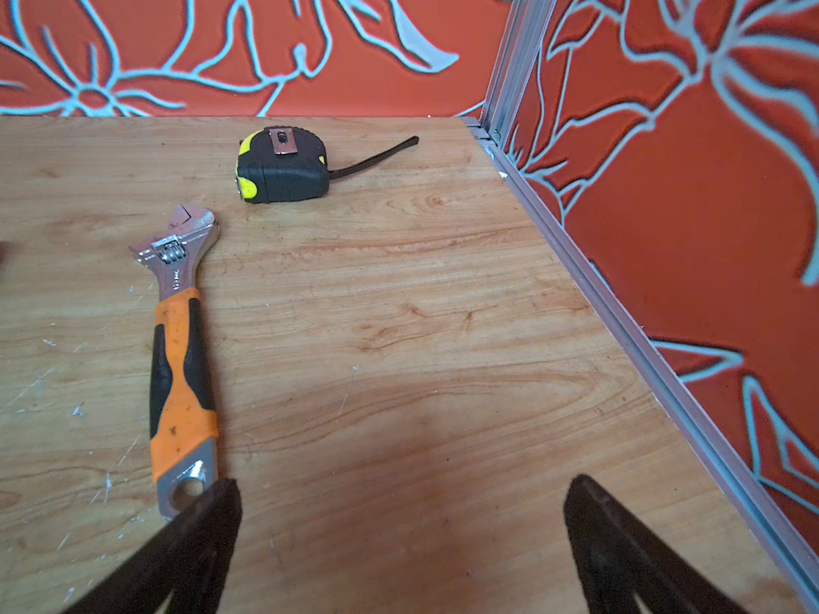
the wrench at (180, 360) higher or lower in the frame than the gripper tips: Higher
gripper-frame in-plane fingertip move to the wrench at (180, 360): Left by 12.5cm and down by 2.4cm
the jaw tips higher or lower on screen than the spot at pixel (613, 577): Higher
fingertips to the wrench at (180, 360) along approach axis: 9.2cm
